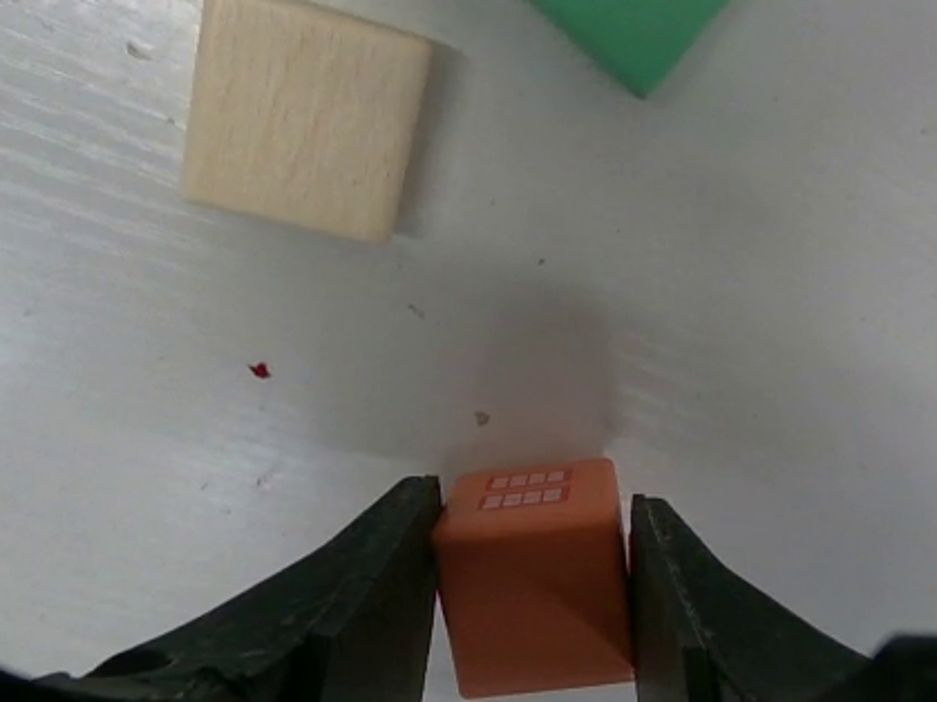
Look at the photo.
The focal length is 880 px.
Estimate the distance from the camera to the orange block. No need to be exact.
14cm.
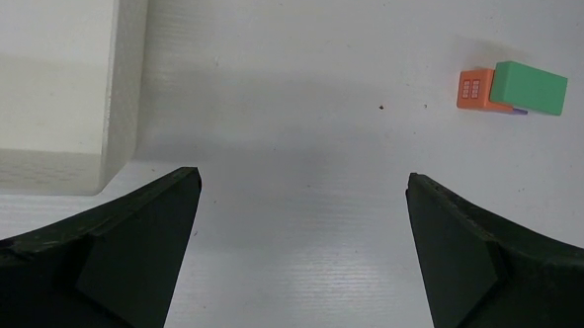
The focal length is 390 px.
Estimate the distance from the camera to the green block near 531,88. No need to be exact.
28cm.
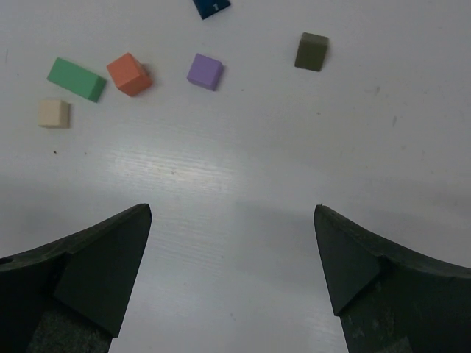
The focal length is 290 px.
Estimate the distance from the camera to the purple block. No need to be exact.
31cm.
